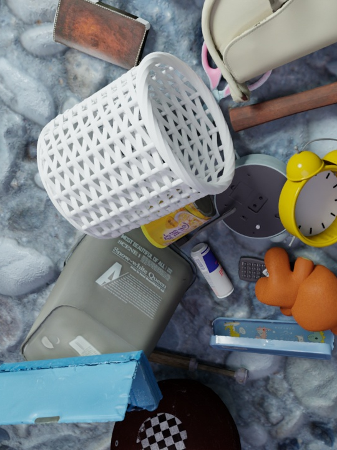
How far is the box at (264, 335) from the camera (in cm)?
98.4
